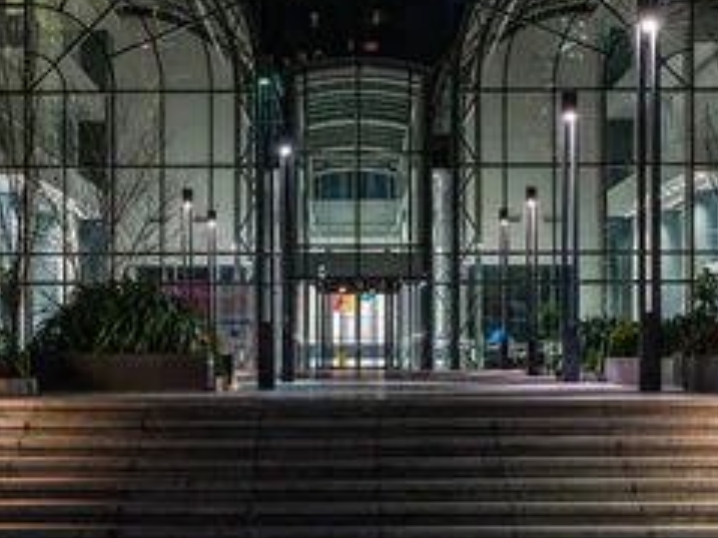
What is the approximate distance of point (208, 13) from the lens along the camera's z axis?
46.8 metres

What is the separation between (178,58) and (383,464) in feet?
98.3

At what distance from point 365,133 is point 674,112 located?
928cm

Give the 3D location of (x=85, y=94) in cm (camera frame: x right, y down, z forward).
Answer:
(-618, -394, 4470)

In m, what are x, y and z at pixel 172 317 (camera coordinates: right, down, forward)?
(-2.28, 0.59, 24.34)

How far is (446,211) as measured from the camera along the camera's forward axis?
49.8m

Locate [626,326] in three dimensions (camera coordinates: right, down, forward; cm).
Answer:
(461, 98, 3464)

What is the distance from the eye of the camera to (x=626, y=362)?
32085 millimetres

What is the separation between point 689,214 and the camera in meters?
45.6

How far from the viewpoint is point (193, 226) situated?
46304 millimetres

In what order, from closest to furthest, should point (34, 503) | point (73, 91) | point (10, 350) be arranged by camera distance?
1. point (34, 503)
2. point (10, 350)
3. point (73, 91)

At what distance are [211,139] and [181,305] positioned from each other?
21.2m

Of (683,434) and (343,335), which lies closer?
(683,434)

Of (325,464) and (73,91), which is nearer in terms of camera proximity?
(325,464)

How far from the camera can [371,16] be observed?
2730 inches

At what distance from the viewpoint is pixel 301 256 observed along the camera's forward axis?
5062cm

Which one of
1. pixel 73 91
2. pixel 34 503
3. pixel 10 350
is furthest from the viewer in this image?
pixel 73 91

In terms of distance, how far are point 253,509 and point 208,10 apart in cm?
3185

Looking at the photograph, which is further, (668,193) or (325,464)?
(668,193)

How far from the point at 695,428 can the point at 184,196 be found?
1138 inches

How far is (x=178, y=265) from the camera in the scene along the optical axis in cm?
4591

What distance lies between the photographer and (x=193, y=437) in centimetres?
1765

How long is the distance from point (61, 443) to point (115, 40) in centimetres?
2950
